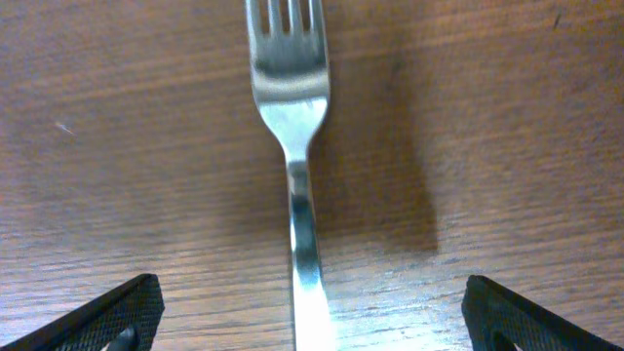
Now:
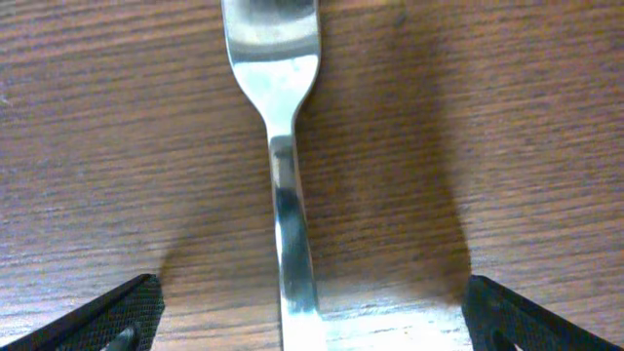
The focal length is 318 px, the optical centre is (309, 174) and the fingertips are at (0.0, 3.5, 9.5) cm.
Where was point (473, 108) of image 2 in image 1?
[459, 139]
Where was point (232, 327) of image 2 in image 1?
[251, 325]
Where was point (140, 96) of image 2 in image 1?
[179, 127]
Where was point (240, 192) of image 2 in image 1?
[259, 208]
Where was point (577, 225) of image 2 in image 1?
[551, 239]
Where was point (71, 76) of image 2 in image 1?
[123, 111]
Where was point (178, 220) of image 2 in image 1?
[208, 232]
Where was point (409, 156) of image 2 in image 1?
[404, 179]
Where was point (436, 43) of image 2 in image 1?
[426, 85]
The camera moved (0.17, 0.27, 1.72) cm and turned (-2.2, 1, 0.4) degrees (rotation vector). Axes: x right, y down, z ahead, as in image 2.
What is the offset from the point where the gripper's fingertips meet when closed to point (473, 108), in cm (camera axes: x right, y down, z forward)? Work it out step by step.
In image 1: (459, 139)
Lens distortion: small
Without the rotation = (459, 139) rotated by (2.2, -1, -0.4) degrees = (453, 126)
Parallax in x = 453 - 473 = -20 px
Pixels from centre = 453 - 309 = 144 px
Depth = (focal length * move right - pixels from centre * move ahead) / parallax = (318 * 0.17 - 144 * 1.72) / (-20) = (54.06 - 247.68) / (-20) = -193.62 / (-20) = 9.7 cm
Right of the camera = (x - centre x) * depth / focal length = (473 - 309) * 9.7 / 318 = 5.0 cm
Down from the camera = (y - centre y) * depth / focal length = (108 - 174) * 9.7 / 318 = -2.0 cm
Offset = (right, down, depth) - fingertips = (5.0, -2.0, 9.7) - (0.0, 3.5, 9.5) = (5.0, -5.5, 0.2) cm
Would closing now pinch that exact spot? no
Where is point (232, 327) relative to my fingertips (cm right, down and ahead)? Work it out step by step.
In image 1: (251, 325)
Lens distortion: small
Without the rotation = (251, 325) rotated by (2.2, -1, -0.4) degrees = (247, 311)
Parallax in y = 311 - 327 = -16 px
Pixels from centre = 311 - 174 = 137 px
Depth = (focal length * move down - pixels from centre * move ahead) / parallax = (318 * 0.27 - 137 * 1.72) / (-16) = (85.86 - 235.64) / (-16) = -149.78 / (-16) = 9.4 cm
Right of the camera = (x - centre x) * depth / focal length = (232 - 309) * 9.4 / 318 = -2.3 cm
Down from the camera = (y - centre y) * depth / focal length = (327 - 174) * 9.4 / 318 = 4.5 cm
Offset = (right, down, depth) - fingertips = (-2.3, 4.5, 9.4) - (0.0, 3.5, 9.5) = (-2.3, 1.0, -0.1) cm
Would closing now pinch that exact spot? maybe
